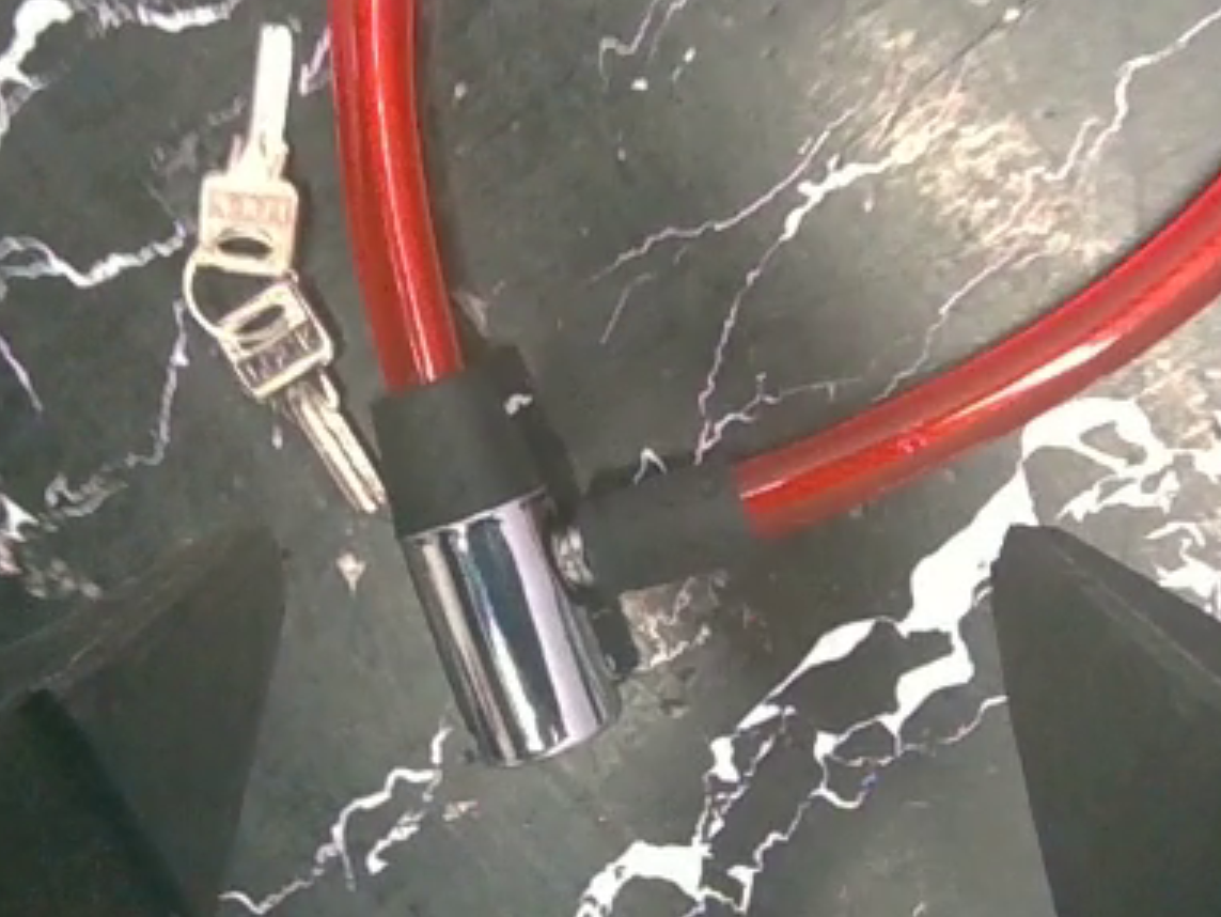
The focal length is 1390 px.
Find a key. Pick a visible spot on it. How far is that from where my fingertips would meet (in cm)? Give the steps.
Where the fingertips would meet: at (638, 551), depth ≈ 14.9 cm
Key: at (251, 206), depth ≈ 22.9 cm
Forward = object depth - fingertip depth = 22.9 - 14.9 = 8.0 cm
Right of the fingertips ≈ -6.5 cm
Down from the fingertips ≈ -4.6 cm
Distance = √(forward² + right² + down²) = √(8.0² + (-6.5)² + (-4.6)²) = 11.3 cm
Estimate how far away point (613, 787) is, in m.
0.235
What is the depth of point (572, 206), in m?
0.227
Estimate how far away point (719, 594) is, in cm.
23.0
